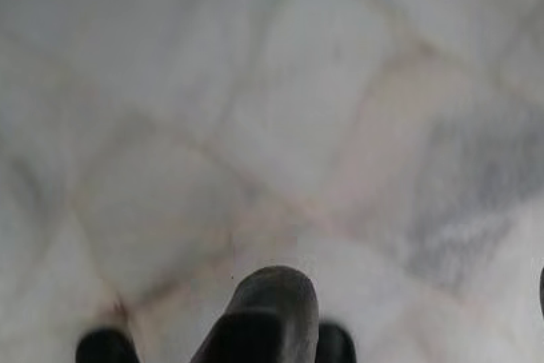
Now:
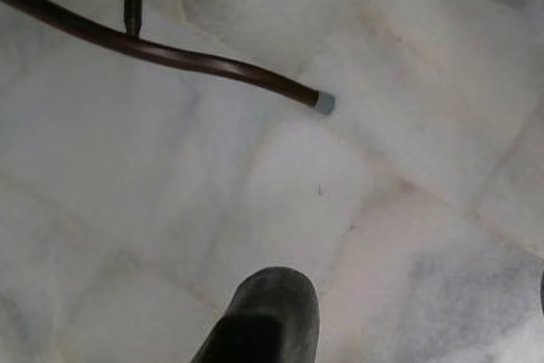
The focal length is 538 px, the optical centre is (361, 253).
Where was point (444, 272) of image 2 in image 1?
[464, 136]
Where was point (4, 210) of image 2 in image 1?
[13, 71]
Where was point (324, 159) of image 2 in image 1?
[342, 20]
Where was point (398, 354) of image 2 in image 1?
[415, 217]
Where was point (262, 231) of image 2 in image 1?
[277, 93]
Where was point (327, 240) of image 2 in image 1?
[344, 103]
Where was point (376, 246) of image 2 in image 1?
[395, 109]
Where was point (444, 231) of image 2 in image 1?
[464, 95]
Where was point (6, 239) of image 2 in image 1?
[15, 101]
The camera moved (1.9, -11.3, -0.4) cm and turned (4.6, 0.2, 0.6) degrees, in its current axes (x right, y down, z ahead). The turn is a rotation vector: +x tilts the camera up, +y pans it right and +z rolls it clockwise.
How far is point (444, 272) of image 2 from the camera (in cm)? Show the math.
In image 1: (464, 136)
Lens distortion: small
With the camera's turn undone = (464, 136) rotated by (-4.6, -0.2, -0.6) degrees = (460, 180)
Shift in y = 180 - 272 = -92 px
Pixels from centre = 180 - 253 = -73 px
Depth = (focal length * move down - pixels from centre * move ahead) / shift = (538 * (-11.3) - (-73) * (-0.4)) / (-92) = (-6079.4 - 29.2) / (-92) = -6108.6 / (-92) = 66.4 cm
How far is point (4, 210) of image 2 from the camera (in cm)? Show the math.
In image 1: (13, 71)
Lens distortion: small
With the camera's turn undone = (13, 71) rotated by (-4.6, -0.2, -0.6) degrees = (17, 121)
Shift in y = 121 - 210 = -89 px
Pixels from centre = 121 - 253 = -132 px
Depth = (focal length * move down - pixels from centre * move ahead) / shift = (538 * (-11.3) - (-132) * (-0.4)) / (-89) = (-6079.4 - 52.8) / (-89) = -6132.2 / (-89) = 68.9 cm
